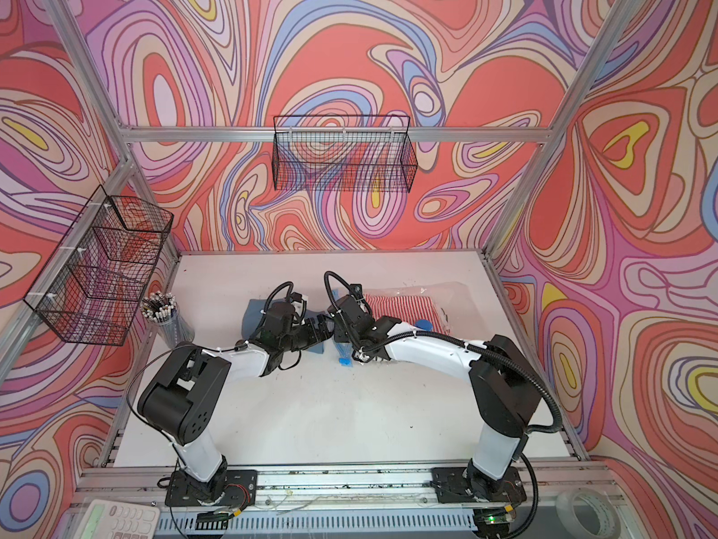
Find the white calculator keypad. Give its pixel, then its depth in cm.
(102, 514), 69.1 cm
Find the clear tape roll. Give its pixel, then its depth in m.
(584, 513), 0.722 m
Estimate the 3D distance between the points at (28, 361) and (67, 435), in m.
0.21
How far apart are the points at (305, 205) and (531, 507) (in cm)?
99.1
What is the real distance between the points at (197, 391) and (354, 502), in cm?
49.2
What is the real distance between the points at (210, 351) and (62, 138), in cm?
60.5
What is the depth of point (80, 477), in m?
0.76
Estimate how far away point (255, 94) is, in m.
0.86
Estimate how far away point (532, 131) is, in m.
0.91
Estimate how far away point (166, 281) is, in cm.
119.5
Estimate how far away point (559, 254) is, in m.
0.90
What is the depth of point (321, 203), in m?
1.12
